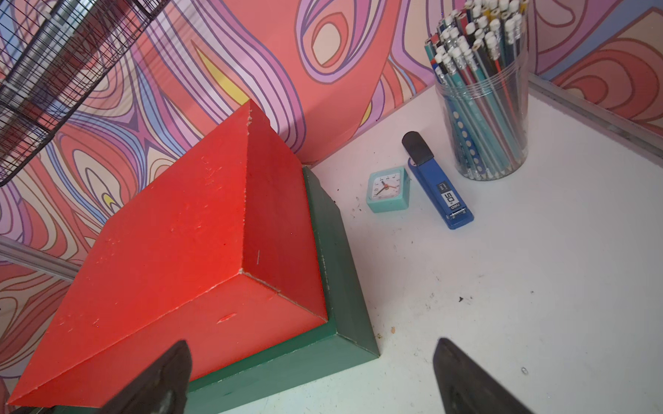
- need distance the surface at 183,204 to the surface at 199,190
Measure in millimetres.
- Close to 26 mm.
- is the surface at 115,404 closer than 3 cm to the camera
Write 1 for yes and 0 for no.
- 0
